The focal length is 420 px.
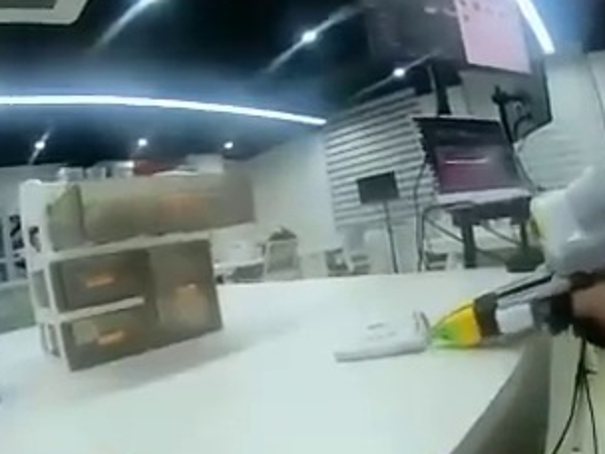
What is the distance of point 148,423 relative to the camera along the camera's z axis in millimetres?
269

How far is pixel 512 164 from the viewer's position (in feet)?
3.668

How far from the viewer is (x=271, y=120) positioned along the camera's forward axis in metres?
5.914

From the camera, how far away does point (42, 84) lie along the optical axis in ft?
10.752

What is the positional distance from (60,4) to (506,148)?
241.5cm

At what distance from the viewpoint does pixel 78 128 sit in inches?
179.10

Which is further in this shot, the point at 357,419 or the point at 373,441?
the point at 357,419

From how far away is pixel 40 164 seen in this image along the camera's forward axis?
4844 mm

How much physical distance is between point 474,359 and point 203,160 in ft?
19.684

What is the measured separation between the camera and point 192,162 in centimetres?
593.0

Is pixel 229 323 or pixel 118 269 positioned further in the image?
pixel 229 323

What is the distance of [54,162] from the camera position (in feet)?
16.351

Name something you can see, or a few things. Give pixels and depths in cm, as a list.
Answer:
- desk [225,443]: 22.9 cm

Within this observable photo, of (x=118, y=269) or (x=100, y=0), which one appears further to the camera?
(x=100, y=0)

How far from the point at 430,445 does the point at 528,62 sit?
51.45 inches

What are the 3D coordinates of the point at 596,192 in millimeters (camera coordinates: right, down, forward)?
(224, -32, 263)

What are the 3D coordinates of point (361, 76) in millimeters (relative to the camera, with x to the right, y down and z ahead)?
(748, -1888, 5004)

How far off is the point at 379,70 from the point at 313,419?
5192 millimetres
